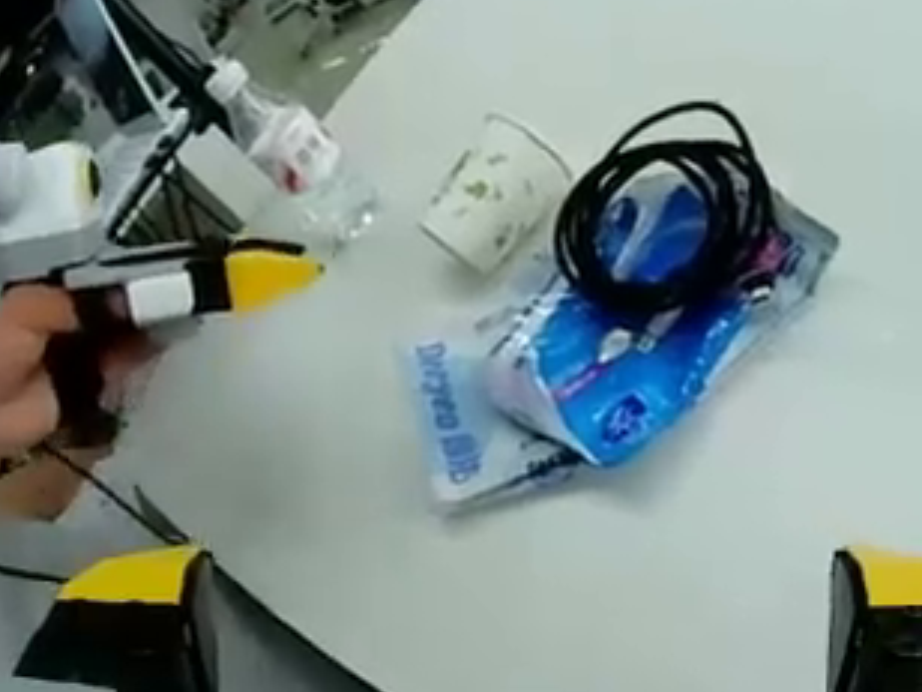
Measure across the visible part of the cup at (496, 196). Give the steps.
Real size ≈ 8.2 cm
Endpoints: (458, 255), (537, 136)
Size in the image = √((537 − 458)² + (255 − 136)²) = 143 px
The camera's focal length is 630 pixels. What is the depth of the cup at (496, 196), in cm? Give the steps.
Depth = focal length × real size / size in the image = 630 × 8.2 / 143 = 36.1 cm
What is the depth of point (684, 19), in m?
0.458
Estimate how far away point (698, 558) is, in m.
0.215
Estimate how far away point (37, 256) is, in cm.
24.9
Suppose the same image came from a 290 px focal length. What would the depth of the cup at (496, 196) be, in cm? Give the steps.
Depth = focal length × real size / size in the image = 290 × 8.2 / 143 = 16.6 cm
